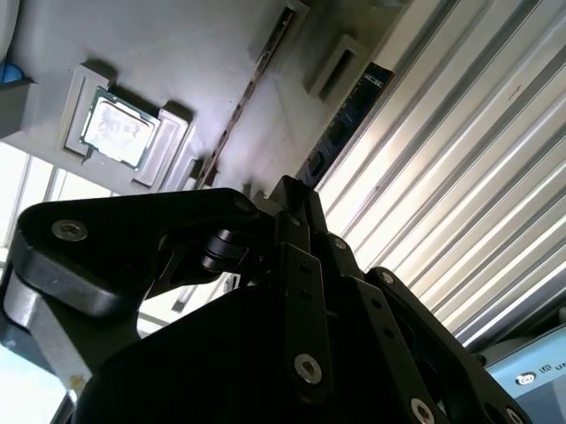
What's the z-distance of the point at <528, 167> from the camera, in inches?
Roughly 9.6 inches.

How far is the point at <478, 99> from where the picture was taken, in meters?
Depth: 0.218 meters.

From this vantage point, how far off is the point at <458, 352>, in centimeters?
About 9.2 centimeters.

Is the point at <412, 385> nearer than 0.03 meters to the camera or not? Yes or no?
no

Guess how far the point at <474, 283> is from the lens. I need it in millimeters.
Maybe 295 millimeters.

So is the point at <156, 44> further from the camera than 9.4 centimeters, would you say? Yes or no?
yes

